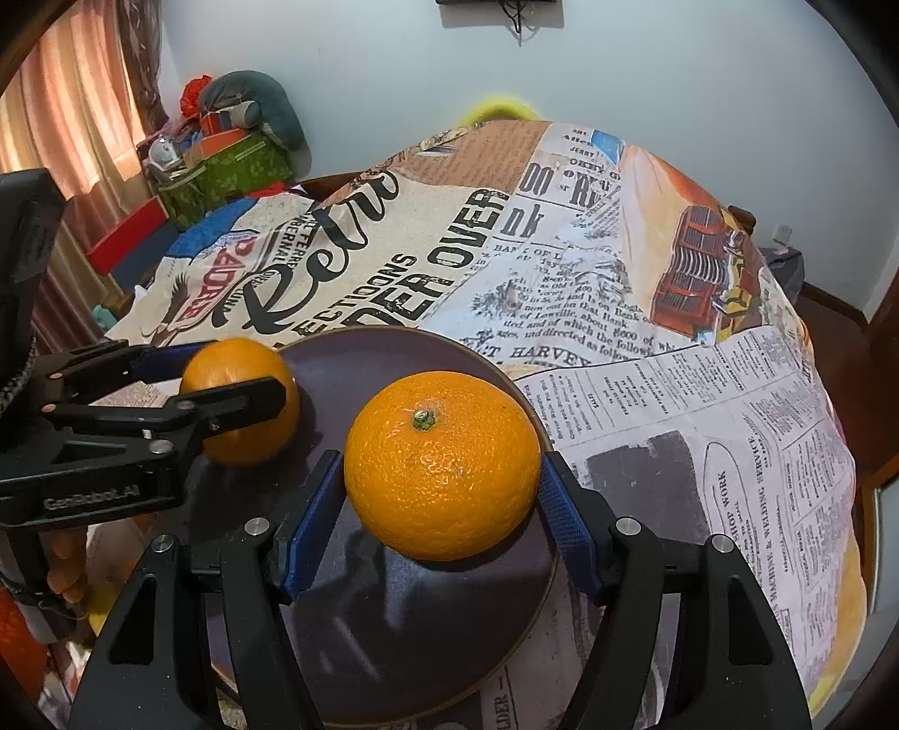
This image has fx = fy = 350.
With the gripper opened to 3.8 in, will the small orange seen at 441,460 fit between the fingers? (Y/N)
Y
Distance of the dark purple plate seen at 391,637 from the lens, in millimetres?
about 103 mm
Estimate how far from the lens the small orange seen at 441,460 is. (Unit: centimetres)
about 9.1 cm
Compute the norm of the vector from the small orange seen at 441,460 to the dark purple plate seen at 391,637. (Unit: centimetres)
about 8.0 cm
